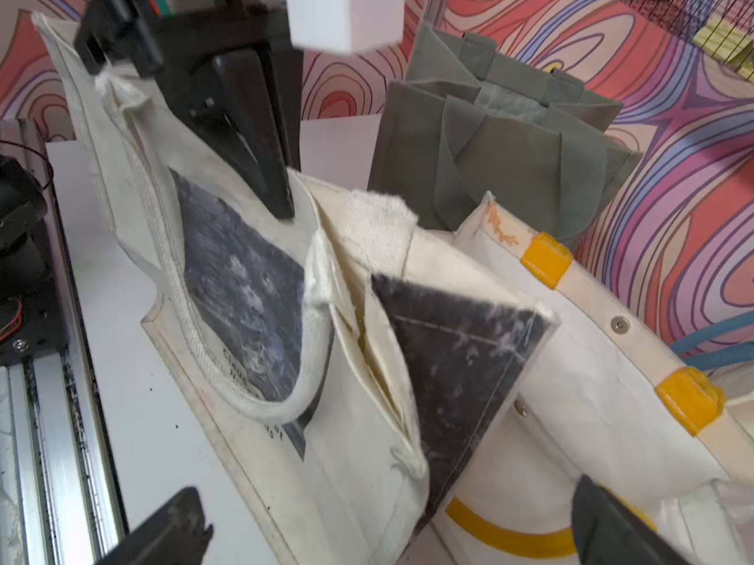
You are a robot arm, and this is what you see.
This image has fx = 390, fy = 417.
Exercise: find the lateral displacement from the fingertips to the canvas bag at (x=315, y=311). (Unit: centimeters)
Looks like 4.3 centimeters to the left.
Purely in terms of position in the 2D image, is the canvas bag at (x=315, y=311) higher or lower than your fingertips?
In the 2D image, the canvas bag at (x=315, y=311) appears higher than the fingertips.
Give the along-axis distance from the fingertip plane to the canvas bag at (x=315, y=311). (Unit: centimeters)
Roughly 11.2 centimeters ahead of the tips.
